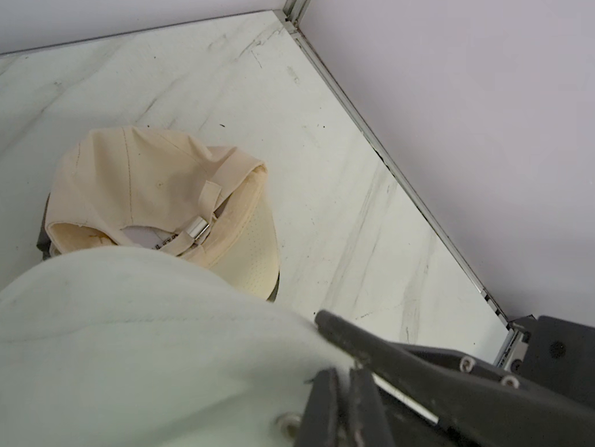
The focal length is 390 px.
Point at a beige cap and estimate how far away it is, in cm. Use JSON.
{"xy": [146, 189], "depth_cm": 41.4}
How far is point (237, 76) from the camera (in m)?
0.64
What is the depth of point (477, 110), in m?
0.64
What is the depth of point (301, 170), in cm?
61.5
